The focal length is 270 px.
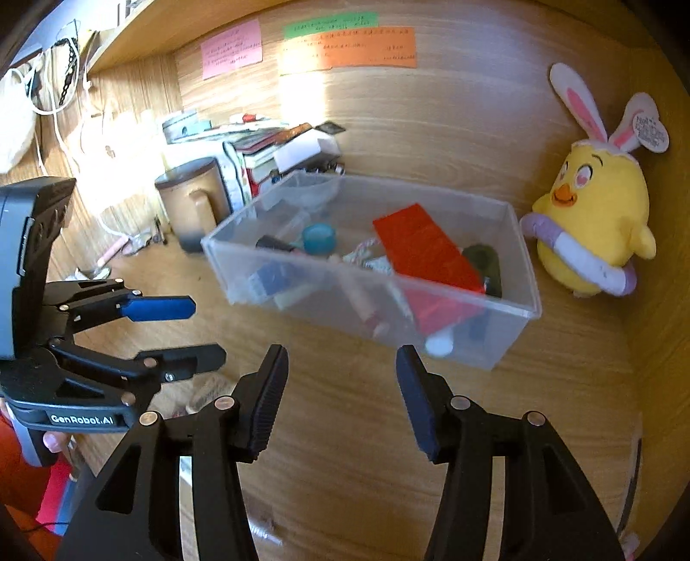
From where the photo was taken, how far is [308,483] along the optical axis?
133 mm

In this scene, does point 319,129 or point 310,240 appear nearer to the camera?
point 310,240

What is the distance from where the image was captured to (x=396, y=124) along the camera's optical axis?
0.32m

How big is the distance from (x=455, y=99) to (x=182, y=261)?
1.398ft

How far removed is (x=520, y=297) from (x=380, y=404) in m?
0.12

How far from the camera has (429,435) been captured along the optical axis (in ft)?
0.22

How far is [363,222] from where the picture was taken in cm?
31.4

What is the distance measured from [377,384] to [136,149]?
549mm

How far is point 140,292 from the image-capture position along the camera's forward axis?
6.27 inches

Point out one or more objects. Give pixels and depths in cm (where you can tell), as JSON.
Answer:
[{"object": "tan mug", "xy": [192, 203], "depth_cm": 27.5}, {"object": "clear plastic bin", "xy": [518, 276]}, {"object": "red card", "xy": [425, 248], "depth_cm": 21.1}, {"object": "yellow plush chick", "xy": [595, 225]}]

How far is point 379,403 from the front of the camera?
0.17 metres

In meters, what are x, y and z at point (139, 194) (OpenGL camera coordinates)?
(-0.387, 0.177, -0.385)

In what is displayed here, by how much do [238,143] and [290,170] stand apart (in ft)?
0.28

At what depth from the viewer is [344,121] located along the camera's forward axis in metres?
0.34

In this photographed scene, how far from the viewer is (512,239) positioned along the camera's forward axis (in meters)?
0.20

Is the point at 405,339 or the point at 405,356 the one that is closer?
the point at 405,356

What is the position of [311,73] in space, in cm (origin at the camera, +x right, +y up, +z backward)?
(-4.3, 31.6, -30.1)

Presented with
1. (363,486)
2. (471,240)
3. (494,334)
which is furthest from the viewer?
(471,240)
